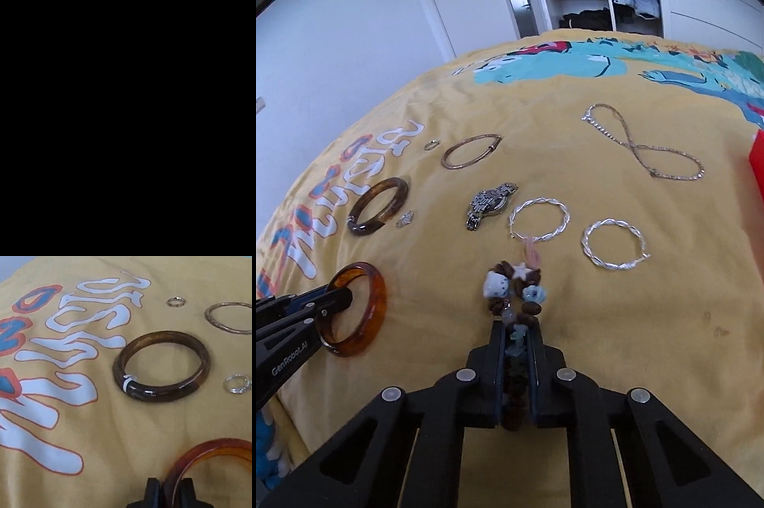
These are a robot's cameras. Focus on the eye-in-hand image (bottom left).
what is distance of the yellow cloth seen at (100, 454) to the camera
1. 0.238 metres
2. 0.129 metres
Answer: 2. 0.129 metres
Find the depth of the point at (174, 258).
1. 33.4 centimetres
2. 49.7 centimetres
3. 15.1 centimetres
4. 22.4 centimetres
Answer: 1. 33.4 centimetres
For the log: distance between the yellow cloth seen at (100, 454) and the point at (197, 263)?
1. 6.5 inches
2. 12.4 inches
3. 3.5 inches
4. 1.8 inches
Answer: 2. 12.4 inches
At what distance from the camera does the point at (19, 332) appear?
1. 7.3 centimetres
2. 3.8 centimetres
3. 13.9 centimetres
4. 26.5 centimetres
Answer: 4. 26.5 centimetres
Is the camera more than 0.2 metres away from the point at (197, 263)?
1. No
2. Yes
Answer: 2. Yes
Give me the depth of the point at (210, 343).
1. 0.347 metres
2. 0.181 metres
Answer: 2. 0.181 metres
